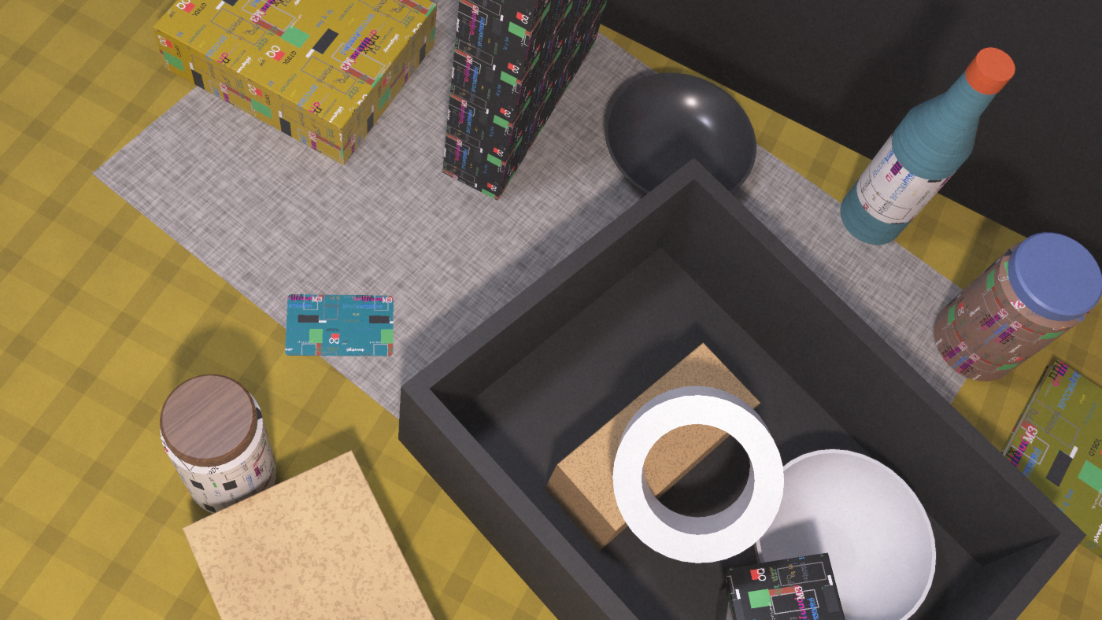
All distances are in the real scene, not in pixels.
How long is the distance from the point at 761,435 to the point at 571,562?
0.152 metres

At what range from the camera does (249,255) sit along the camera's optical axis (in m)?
0.934

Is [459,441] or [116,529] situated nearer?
[459,441]

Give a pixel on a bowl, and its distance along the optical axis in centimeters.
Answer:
(678, 131), 104.1 centimeters

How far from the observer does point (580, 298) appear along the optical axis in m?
0.912

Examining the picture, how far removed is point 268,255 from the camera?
936 mm

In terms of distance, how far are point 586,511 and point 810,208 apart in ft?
1.237

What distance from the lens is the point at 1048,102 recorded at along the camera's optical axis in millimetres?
1257

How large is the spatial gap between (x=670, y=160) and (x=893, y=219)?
8.00 inches

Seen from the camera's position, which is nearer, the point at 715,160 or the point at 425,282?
the point at 425,282

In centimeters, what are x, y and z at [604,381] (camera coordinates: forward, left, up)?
(92.9, -4.4, -5.9)

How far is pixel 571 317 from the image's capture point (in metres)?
0.940

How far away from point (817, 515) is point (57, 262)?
0.645 m

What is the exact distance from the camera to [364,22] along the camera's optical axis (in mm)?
974

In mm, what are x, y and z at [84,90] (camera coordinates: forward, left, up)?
(977, 405, 190)

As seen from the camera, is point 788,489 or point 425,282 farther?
point 425,282

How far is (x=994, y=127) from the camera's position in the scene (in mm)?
1324

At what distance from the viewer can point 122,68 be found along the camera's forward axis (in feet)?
3.252
